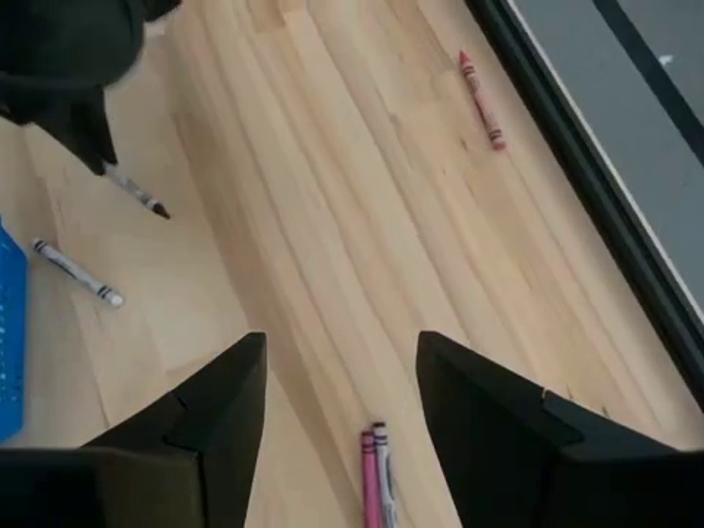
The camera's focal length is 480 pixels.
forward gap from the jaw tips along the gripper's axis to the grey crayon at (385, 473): 14.7 centimeters
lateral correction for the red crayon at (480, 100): Right
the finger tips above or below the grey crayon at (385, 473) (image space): Above
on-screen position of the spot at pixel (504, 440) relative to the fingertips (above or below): Below
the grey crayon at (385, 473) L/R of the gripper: Right
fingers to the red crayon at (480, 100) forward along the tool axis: 31.4 centimeters
